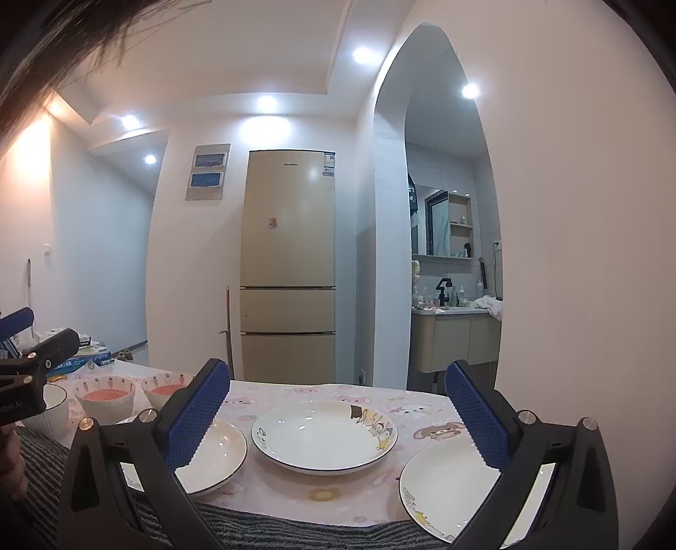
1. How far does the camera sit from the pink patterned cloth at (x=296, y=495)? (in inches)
Looks like 8.3 in.
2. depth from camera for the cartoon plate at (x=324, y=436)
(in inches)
It's roughly 13.9 in from the lens.
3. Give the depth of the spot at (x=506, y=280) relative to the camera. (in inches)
Approximately 21.4 in.
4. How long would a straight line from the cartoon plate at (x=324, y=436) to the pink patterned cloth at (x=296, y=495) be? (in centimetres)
Roughly 14.3 cm.
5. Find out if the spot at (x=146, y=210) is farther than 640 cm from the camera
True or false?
False
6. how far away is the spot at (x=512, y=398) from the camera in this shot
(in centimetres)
The camera is 47.8 cm from the spot at (x=512, y=398).
